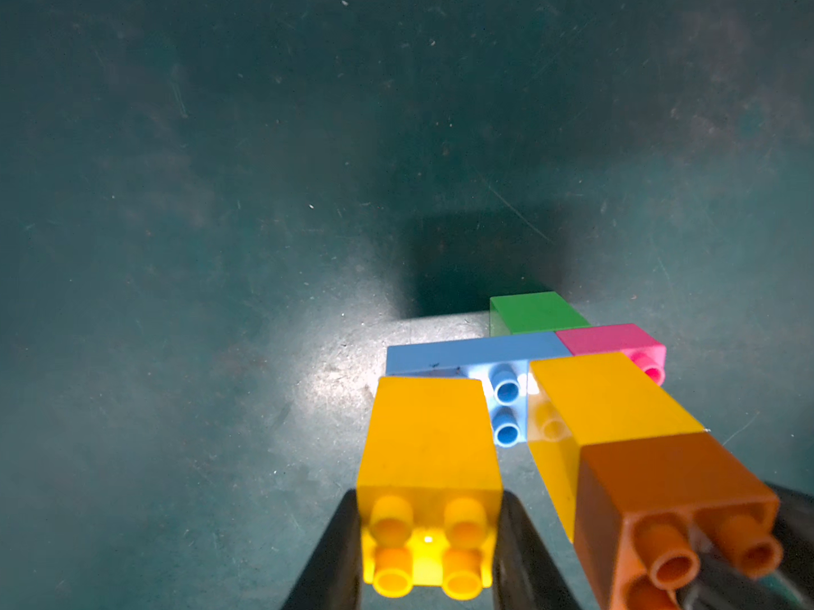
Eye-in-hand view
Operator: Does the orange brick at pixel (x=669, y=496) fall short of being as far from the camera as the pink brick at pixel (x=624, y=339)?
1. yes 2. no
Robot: 1
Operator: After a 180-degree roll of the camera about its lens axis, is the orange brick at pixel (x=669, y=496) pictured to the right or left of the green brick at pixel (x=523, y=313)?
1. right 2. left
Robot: 2
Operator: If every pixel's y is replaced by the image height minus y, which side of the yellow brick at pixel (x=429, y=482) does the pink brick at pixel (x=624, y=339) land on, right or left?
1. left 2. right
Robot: 2
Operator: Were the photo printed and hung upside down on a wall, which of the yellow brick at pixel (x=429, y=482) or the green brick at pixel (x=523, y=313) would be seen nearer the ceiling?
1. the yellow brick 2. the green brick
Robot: 1
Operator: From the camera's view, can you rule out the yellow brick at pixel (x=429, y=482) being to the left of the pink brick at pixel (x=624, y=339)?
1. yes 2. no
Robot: 2
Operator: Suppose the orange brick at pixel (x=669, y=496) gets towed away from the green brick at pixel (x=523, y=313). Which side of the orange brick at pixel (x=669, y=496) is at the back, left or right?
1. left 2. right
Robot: 1
